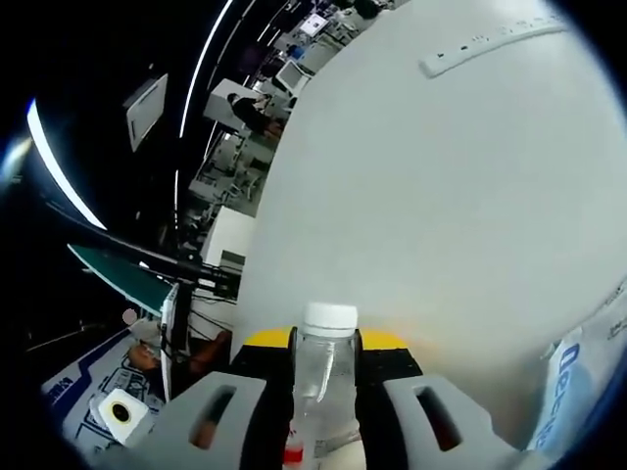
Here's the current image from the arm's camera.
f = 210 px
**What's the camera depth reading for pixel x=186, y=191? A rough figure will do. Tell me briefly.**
From the lens, pixel x=186, y=191 is about 4.31 meters away.

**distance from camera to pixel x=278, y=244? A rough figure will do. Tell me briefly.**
From where the picture was taken, pixel x=278, y=244 is about 0.31 meters away.

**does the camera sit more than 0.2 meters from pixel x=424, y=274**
No.

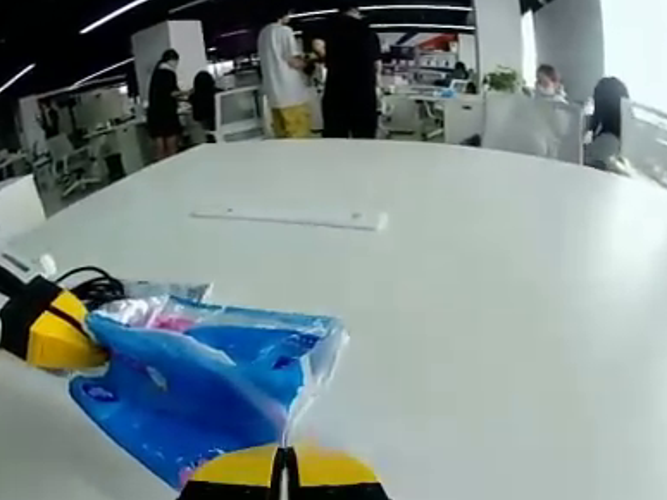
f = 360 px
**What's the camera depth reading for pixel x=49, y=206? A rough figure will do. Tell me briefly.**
From the lens, pixel x=49, y=206 is about 3.38 meters away.

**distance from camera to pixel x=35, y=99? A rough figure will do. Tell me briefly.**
From where the picture was taken, pixel x=35, y=99 is about 3.78 meters away.

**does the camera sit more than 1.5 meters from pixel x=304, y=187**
No.

